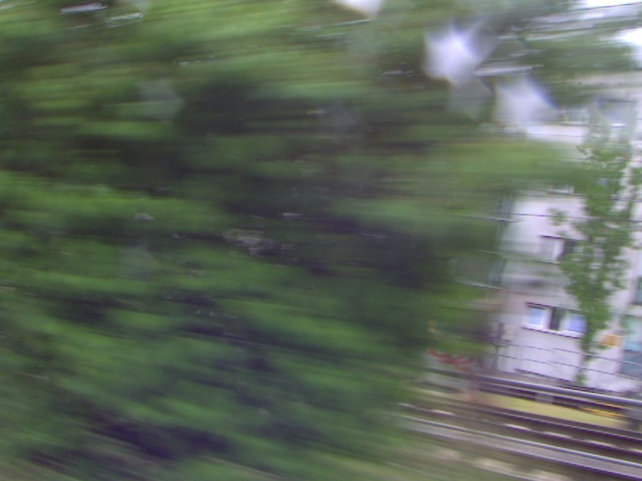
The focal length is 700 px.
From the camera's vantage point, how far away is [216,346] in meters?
3.59

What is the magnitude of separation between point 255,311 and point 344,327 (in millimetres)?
463

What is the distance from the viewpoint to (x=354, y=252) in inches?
154

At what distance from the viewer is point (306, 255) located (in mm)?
3493

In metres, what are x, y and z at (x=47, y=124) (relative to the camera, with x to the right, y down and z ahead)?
(-1.35, -0.55, 3.45)

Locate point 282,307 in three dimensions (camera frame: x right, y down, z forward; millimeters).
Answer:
(-203, 333, 3583)

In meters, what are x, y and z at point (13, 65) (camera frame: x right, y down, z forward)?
(-1.54, -0.84, 3.53)

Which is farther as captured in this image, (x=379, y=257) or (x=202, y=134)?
(x=202, y=134)

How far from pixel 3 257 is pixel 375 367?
233 centimetres

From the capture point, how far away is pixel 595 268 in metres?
28.3

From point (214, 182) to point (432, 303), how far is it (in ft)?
4.56

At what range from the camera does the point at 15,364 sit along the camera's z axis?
13.8 ft

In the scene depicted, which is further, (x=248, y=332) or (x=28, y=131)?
(x=28, y=131)

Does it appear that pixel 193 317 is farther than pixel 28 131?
No

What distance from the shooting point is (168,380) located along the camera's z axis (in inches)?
139

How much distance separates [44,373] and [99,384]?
3.45ft

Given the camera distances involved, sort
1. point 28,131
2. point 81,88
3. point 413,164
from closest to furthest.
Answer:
1. point 413,164
2. point 81,88
3. point 28,131

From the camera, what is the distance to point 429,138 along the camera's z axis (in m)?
3.04

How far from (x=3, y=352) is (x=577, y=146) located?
3578 mm

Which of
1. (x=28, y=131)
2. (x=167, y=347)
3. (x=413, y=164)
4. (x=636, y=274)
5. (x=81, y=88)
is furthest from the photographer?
(x=636, y=274)

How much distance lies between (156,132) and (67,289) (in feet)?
3.03

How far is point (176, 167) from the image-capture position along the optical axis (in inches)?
155

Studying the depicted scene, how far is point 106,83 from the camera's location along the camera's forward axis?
11.4 ft
